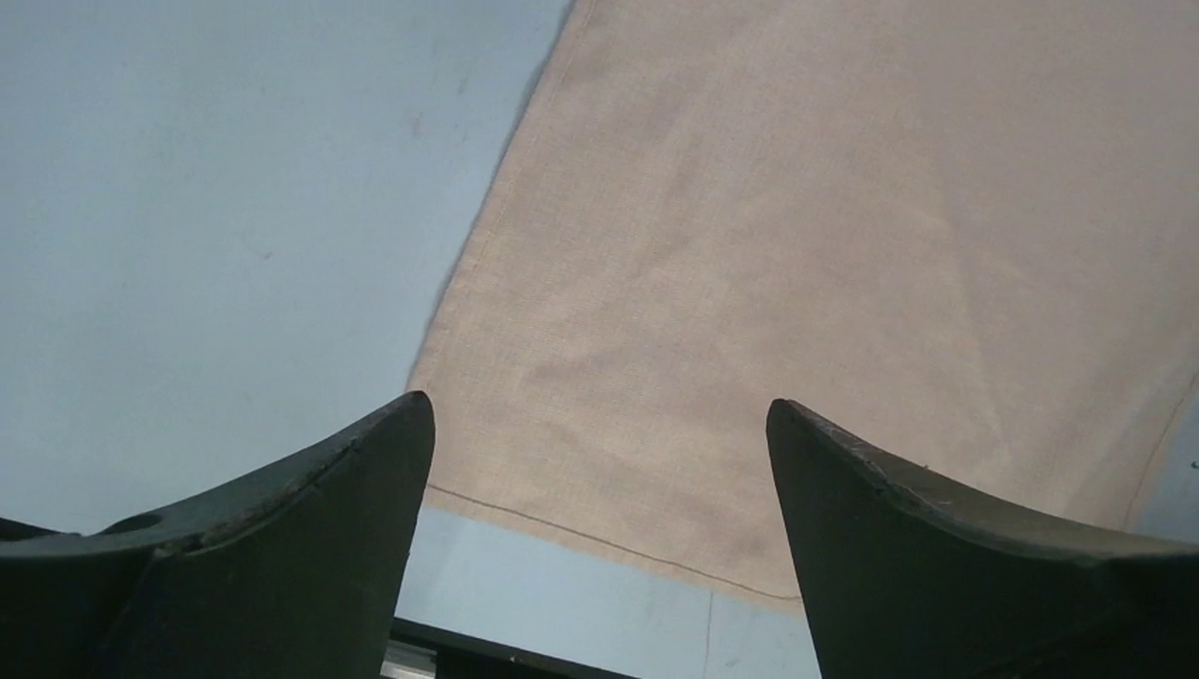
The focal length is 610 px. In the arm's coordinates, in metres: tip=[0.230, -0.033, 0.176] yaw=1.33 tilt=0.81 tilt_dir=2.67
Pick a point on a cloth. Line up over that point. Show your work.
Cloth: at (843, 204)
Spot straight below the gripper: (523, 344)
Offset right in the picture ≈ 0.182 m
Offset up in the picture ≈ 0.076 m
Picture right, in the arm's axes = (cos(yaw), sin(yaw)) = (cos(1.33), sin(1.33)) = (0.238, 0.971)
Picture up, in the arm's axes = (-sin(yaw), cos(yaw)) = (-0.971, 0.238)
Move = offset right · picture right + offset up · picture up = 0.182 · (0.238, 0.971) + 0.076 · (-0.971, 0.238) = (-0.030, 0.195) m
Target = tip + move = (0.230, -0.033) + (-0.030, 0.195) = (0.200, 0.162) m
Distance to move = √((-0.030)² + 0.195²) = 0.197 m
Lined up before the move (within 0.02 m)? 0.197 ≥ 0.02, so no
